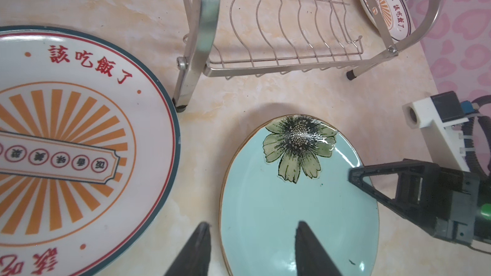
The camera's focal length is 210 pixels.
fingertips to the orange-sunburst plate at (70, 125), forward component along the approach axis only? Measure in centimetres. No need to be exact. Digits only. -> 9
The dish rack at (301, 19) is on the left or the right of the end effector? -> right
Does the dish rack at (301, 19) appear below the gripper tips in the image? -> no
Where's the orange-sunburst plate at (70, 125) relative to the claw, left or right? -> left
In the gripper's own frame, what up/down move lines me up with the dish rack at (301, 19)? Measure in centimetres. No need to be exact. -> 6 up
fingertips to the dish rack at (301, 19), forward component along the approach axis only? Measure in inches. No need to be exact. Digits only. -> 13
